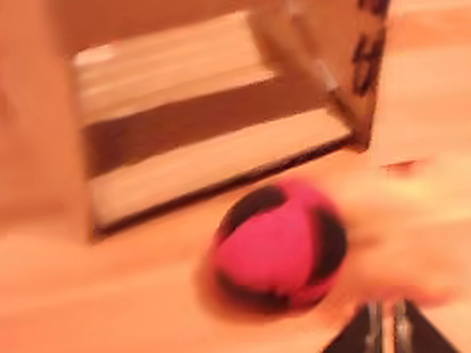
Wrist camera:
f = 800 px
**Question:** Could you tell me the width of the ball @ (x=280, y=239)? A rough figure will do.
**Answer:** roughly 5 cm

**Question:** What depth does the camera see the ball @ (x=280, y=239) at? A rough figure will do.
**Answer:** 32 cm from the camera.

